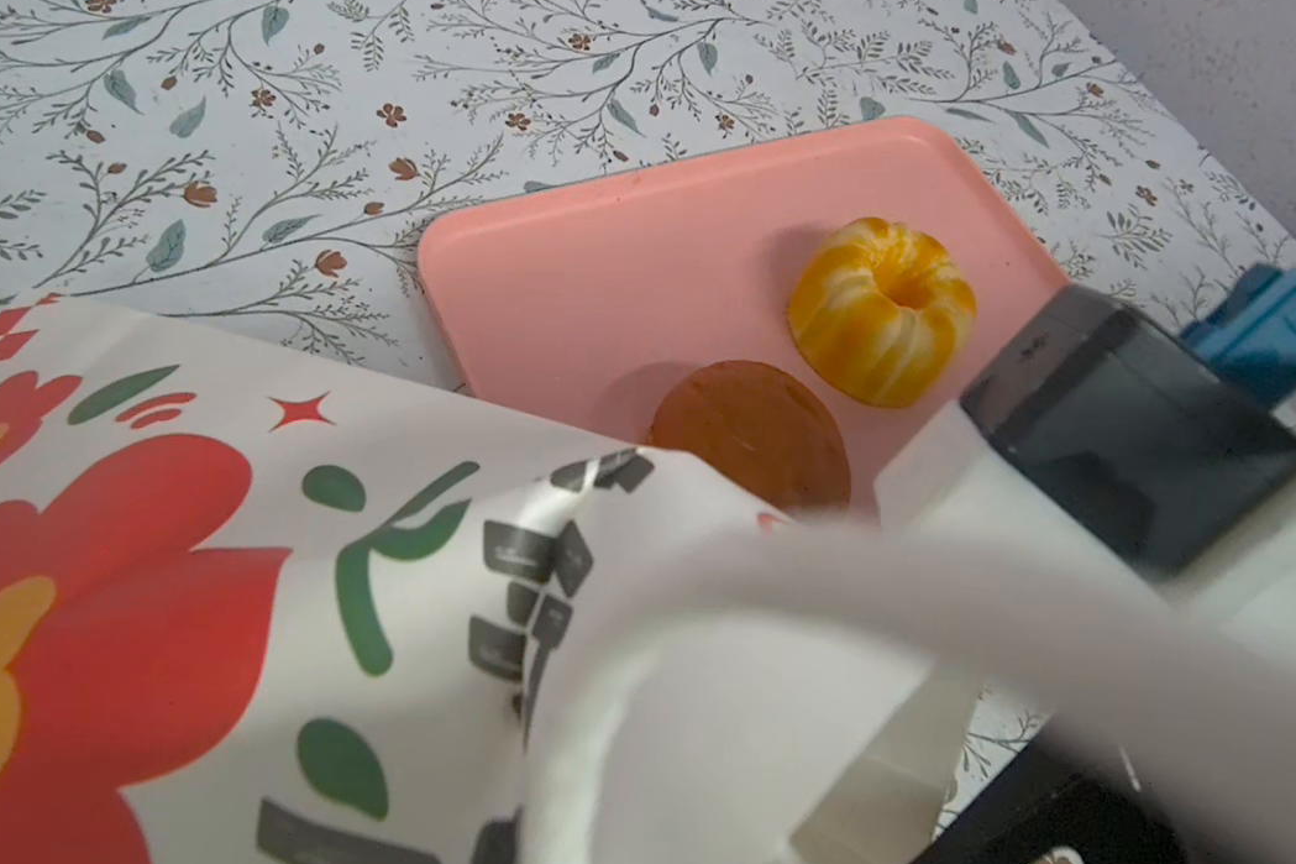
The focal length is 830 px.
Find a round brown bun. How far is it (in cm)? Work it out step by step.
Position in the image: (740, 414)
Opposite edges: (676, 386), (848, 474)
Apparent size = √((848 - 676)² + (474 - 386)²) = 193 px
Real size ≈ 8.2 cm
Distance = focal length × real size / apparent size = 830 × 8.2 / 193 = 35.3 cm
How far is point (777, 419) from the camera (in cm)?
35.7
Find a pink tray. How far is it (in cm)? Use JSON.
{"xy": [599, 286], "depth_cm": 44.0}
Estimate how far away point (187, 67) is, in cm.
46.0
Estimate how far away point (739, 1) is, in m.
0.606
